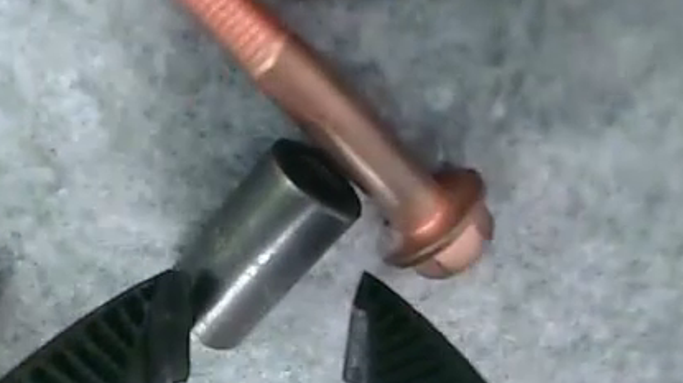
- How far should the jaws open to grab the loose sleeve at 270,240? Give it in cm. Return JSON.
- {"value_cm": 1.6}
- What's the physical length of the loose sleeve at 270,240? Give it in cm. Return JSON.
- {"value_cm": 3.2}
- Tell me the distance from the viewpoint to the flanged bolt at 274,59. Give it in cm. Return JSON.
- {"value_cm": 10.9}
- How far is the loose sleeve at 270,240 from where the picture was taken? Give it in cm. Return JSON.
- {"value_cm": 11.0}
